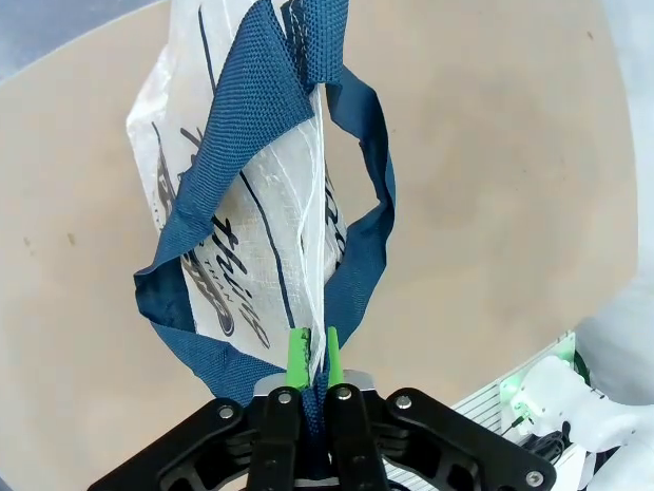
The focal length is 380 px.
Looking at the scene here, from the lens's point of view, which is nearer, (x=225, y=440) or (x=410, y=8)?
(x=225, y=440)

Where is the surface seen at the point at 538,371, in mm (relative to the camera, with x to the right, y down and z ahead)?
(449, 262, 691)

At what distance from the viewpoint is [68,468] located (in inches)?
14.78

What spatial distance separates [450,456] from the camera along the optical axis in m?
0.085

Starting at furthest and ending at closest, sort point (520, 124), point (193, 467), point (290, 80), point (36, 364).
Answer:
point (520, 124), point (36, 364), point (290, 80), point (193, 467)

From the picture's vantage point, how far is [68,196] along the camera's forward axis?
322 millimetres

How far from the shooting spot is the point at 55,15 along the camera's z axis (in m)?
0.648

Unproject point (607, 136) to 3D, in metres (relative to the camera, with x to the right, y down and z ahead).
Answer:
(0.458, -0.186, 0.489)

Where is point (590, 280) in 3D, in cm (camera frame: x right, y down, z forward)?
(45.0, 5.4, 54.1)

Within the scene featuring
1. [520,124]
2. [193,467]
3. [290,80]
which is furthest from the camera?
[520,124]

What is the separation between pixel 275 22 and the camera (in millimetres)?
106

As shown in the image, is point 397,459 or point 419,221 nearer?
point 397,459

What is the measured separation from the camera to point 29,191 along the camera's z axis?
0.307m

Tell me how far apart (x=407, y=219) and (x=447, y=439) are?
351mm

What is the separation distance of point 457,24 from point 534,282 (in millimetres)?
370

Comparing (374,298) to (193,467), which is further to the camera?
(374,298)

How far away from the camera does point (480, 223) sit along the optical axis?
451 millimetres

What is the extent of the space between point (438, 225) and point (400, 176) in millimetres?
77

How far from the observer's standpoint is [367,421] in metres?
0.092

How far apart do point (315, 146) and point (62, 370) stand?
1.383 feet

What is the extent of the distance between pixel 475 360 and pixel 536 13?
1.679ft

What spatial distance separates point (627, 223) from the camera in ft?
1.790

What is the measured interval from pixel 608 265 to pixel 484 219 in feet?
1.065
